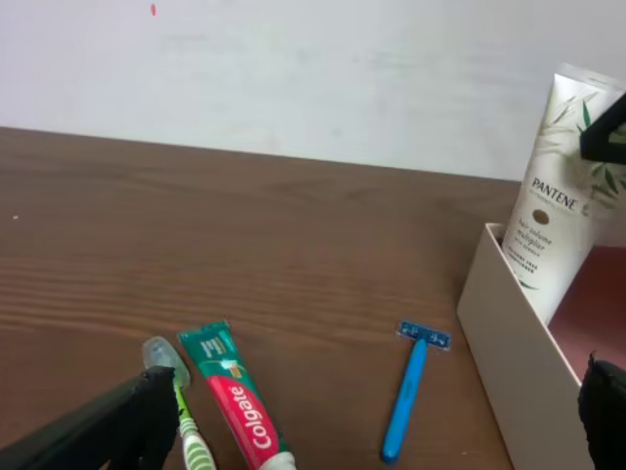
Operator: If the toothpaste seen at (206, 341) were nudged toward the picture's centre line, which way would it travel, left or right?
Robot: Right.
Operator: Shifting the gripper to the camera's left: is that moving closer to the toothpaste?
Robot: Yes.
